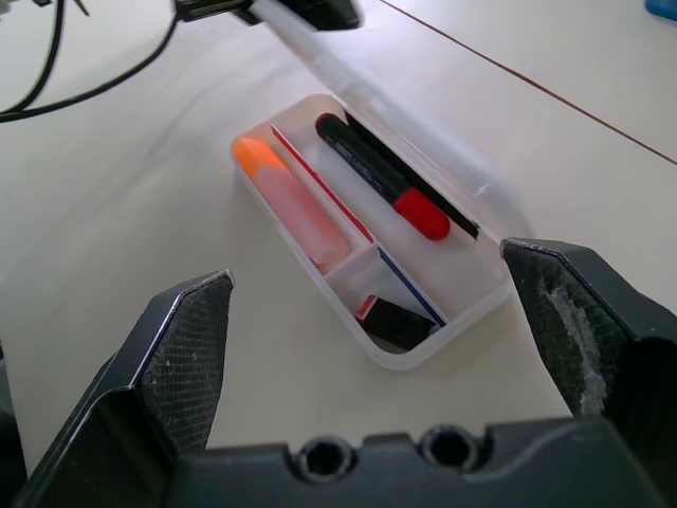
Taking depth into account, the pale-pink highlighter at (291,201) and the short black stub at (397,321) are 3.8 inches apart.
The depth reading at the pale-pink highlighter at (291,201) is 9.8 inches.
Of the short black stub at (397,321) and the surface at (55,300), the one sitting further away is the surface at (55,300).
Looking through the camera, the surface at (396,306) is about 8.4 inches away.
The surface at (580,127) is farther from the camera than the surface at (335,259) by 1.5 inches.
